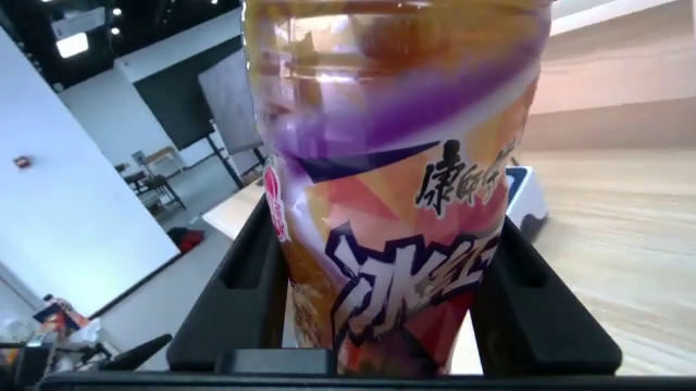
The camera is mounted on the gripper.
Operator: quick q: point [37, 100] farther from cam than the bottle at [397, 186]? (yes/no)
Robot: yes
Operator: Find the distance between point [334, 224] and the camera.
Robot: Roughly 7.1 cm.
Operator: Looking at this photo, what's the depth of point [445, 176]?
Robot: It's 6.6 cm away.
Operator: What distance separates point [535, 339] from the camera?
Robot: 6.8 cm, roughly.
